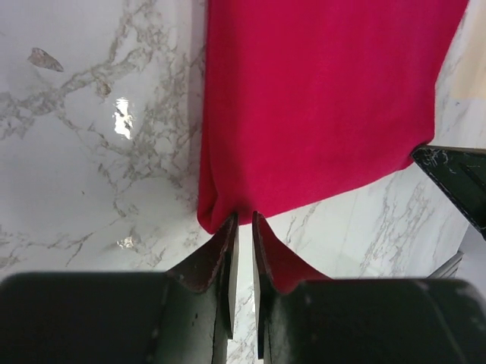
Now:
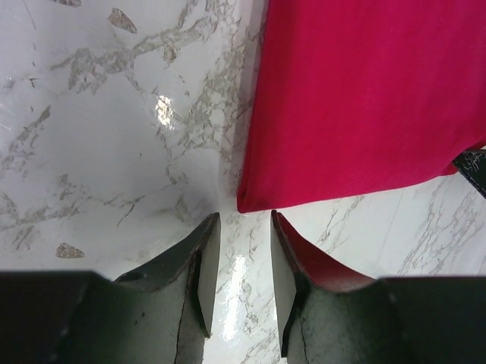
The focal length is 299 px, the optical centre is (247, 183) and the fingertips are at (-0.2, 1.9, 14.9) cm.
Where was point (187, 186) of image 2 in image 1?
[137, 217]
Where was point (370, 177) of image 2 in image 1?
[323, 183]
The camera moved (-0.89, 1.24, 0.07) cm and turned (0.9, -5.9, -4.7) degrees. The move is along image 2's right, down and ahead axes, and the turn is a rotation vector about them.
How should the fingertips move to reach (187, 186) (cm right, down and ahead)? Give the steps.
Match in image 1: (137, 217)
Lens distortion: small
Without the rotation = (137, 217) rotated by (-0.9, 5.9, 4.7) degrees = (168, 213)
Shift in y = 213 - 186 = 27 px
Pixels from centre = 213 - 183 = 30 px
Depth = (focal length * move down - pixels from centre * move ahead) / shift = (299 * 1.24 - 30 * 0.07) / 27 = (370.76 - 2.1) / 27 = 368.66 / 27 = 13.7 cm
Right of the camera = (x - centre x) * depth / focal length = (187 - 247) * 13.7 / 299 = -2.7 cm
Down from the camera = (y - centre y) * depth / focal length = (186 - 183) * 13.7 / 299 = 0.1 cm
From the fingertips = (right, down, depth) - fingertips = (-2.7, 0.1, 13.7) - (-0.2, 1.9, 14.9) = (-2.5, -1.8, -1.2) cm
Would closing now pinch that exact spot? no
